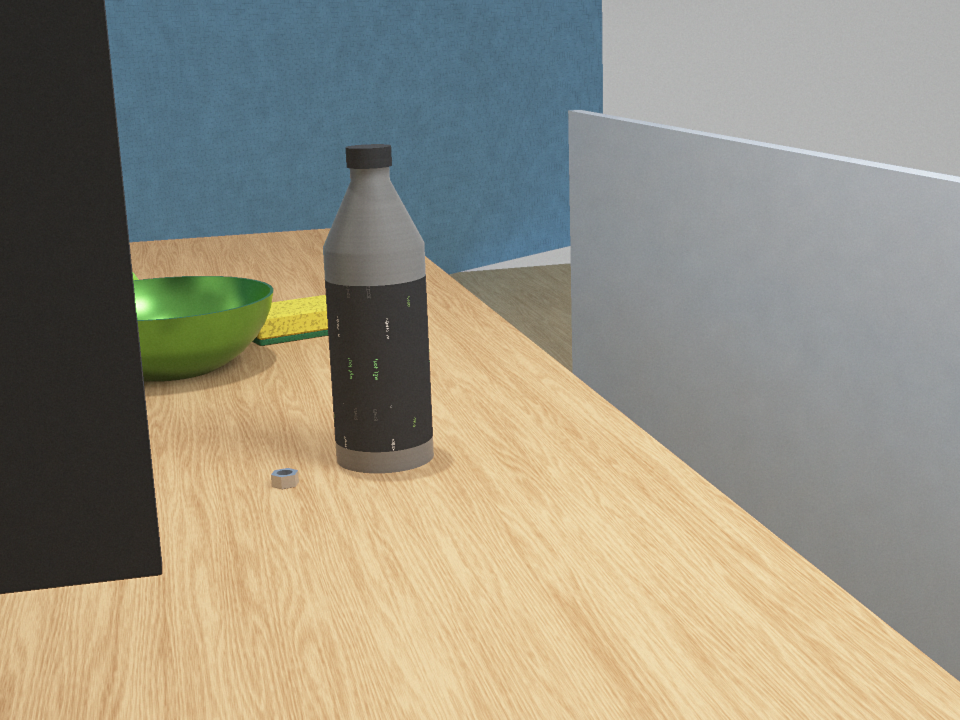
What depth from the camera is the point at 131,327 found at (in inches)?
19.69

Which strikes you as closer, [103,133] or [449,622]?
[103,133]

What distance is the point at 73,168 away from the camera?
482 millimetres

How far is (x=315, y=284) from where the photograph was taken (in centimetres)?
152.2

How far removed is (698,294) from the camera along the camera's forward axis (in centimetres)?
157.2

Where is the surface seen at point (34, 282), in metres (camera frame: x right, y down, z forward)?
(-0.167, -0.029, 0.488)

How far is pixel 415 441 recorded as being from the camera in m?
0.88

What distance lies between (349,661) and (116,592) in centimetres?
16.0

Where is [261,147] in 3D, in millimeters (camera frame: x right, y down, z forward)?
(-811, -788, 4827)

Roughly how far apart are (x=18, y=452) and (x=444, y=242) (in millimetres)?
5156

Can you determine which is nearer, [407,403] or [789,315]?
[407,403]

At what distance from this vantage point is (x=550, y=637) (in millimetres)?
634

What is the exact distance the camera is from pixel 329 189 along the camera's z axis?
510.2 centimetres

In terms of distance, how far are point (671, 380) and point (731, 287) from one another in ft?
0.78

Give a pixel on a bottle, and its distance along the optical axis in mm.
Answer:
[377,323], 847 mm

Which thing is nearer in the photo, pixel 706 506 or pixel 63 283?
pixel 63 283

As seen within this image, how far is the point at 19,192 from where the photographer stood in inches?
18.88
